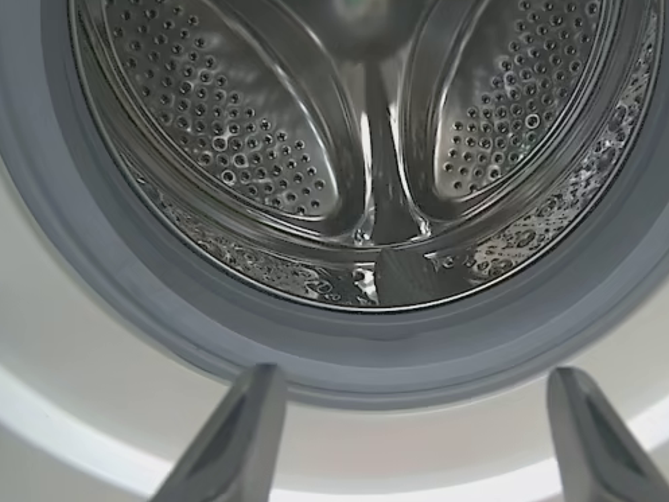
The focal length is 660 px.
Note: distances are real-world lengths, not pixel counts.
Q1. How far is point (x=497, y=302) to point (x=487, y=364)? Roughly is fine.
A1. I'd say 37 millimeters.

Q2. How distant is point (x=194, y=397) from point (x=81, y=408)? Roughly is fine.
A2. About 55 millimeters, straight-line.

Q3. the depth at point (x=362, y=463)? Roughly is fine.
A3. 372 millimeters.

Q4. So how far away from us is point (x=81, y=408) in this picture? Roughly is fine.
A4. Approximately 349 millimeters.

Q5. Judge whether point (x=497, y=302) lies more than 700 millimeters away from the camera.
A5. no

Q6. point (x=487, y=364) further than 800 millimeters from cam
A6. no

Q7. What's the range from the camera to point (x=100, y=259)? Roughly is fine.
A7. Its depth is about 312 millimeters.

